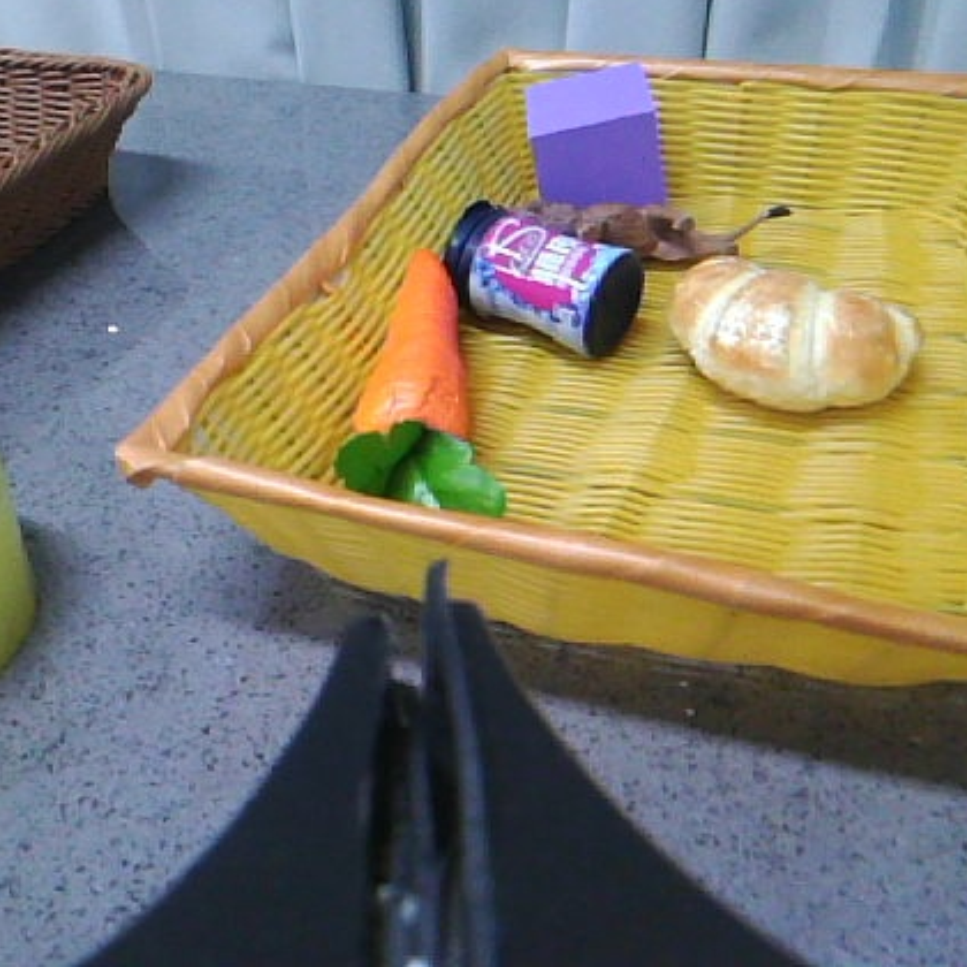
### depth check: the yellow basket vs the small can, which is farther
A) the yellow basket B) the small can
B

### depth from camera for the carrot
A) 1.32 meters B) 0.74 meters C) 0.42 meters
C

### Could you tell me the width of the purple block?
A) 0.06 meters B) 0.03 meters C) 0.11 meters D) 0.22 meters
A

### How long is the croissant, as best you can tell?
A) 0.19 meters B) 0.04 meters C) 0.09 meters
C

### Give the depth of the croissant relative to the camera.
A) 1.24 meters B) 0.73 meters C) 0.42 meters D) 0.25 meters
C

### Would the croissant make it through a 0.023 meters-wide passage?
A) No B) Yes
A

### Give me the depth of the purple block.
A) 0.53 meters B) 0.93 meters C) 0.30 meters
A

